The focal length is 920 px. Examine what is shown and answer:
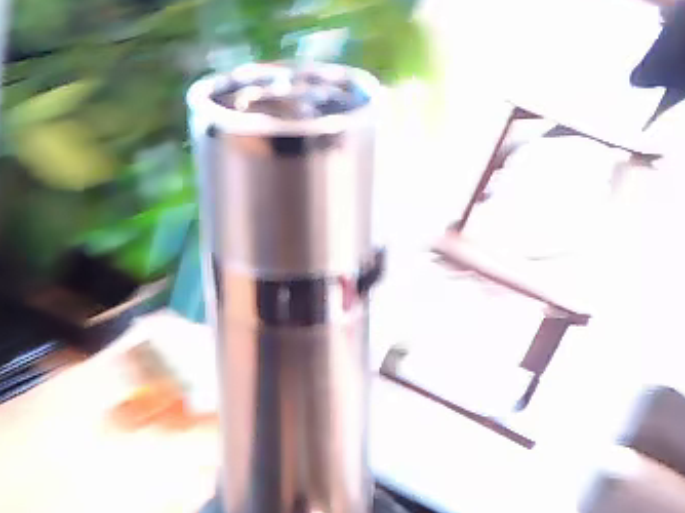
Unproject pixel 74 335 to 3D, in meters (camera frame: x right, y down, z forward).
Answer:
(-0.199, 0.058, 0.674)

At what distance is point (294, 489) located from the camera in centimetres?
9.4

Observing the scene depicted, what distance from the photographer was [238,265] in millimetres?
82

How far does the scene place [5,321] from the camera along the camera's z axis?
0.659 meters

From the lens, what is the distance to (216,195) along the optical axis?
81 mm

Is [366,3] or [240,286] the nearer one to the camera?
[240,286]

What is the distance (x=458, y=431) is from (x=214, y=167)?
0.768 meters

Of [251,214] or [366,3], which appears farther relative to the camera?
[366,3]

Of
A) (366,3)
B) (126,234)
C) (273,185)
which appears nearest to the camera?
(273,185)

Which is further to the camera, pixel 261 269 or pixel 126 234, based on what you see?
pixel 126 234

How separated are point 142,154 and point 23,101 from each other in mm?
86

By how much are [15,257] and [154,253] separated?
0.560 feet

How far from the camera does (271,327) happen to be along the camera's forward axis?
0.084 metres

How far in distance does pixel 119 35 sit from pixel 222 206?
1.879 feet

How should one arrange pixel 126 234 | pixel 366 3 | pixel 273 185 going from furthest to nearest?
pixel 126 234 > pixel 366 3 > pixel 273 185

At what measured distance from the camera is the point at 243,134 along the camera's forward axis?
77mm

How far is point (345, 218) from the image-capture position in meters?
0.080

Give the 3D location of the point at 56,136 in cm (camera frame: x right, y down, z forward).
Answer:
(-18.4, -7.8, 59.2)

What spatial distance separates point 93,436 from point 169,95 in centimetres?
24.2

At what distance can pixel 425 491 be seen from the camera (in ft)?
2.260

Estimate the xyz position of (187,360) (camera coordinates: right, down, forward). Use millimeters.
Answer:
(-122, 82, 721)

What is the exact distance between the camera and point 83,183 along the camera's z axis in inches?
23.67
